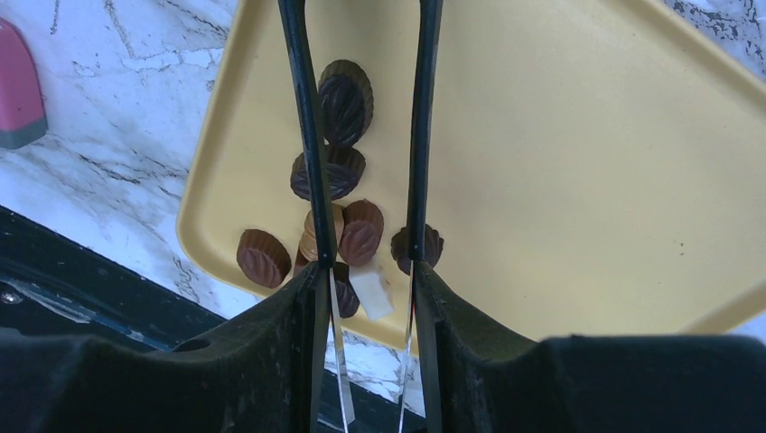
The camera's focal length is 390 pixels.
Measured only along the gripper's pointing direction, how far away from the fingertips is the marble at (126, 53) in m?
About 0.082m.

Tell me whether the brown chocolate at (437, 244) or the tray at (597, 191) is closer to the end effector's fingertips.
The brown chocolate.

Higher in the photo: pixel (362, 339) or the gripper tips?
The gripper tips.

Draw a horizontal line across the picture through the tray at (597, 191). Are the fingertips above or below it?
Below.

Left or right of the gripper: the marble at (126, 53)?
Left.

